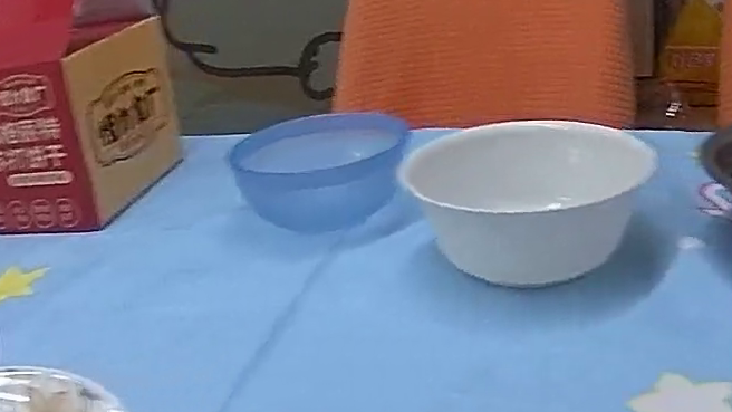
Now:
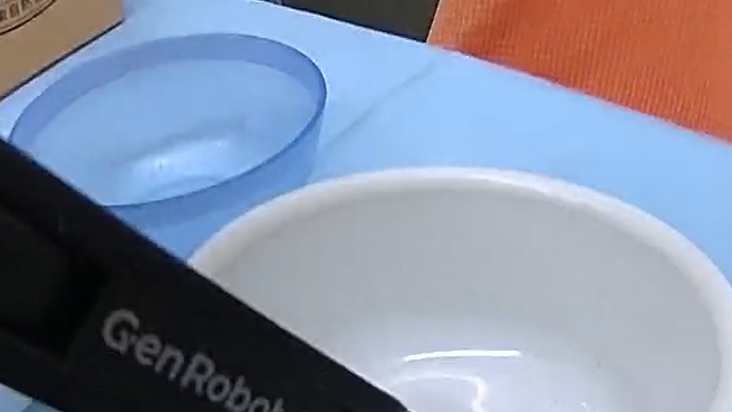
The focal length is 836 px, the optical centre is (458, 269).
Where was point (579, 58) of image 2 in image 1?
hidden
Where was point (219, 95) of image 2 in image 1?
[309, 161]
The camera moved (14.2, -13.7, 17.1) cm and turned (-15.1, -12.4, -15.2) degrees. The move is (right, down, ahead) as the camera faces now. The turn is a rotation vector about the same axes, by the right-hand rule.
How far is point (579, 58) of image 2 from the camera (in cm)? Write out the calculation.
Same point in image 1: hidden, so can't triangulate
Estimated depth ~ 75.6 cm
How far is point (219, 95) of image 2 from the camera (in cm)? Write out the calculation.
Same point in image 1: (309, 161)
Lens distortion: too large to triangulate
Estimated depth ~ 30.1 cm
